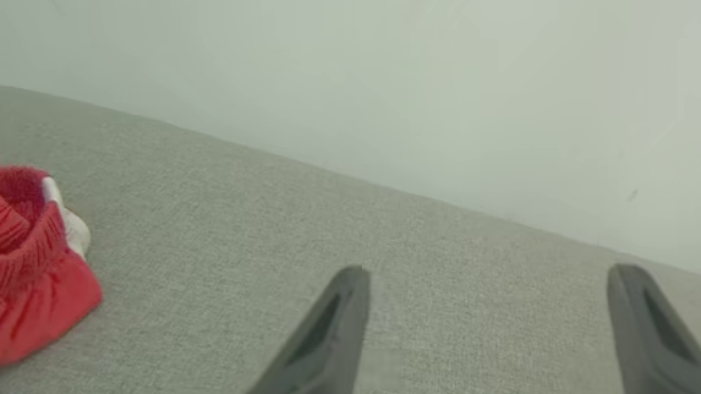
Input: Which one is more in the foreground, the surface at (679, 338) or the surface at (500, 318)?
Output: surface at (679, 338)
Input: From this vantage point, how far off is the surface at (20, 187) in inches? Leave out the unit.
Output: 12.2
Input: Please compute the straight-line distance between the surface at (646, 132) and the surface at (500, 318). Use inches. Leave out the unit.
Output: 14.0
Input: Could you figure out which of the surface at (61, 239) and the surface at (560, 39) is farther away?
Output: surface at (560, 39)
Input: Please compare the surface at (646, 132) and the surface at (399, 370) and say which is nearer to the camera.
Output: surface at (399, 370)
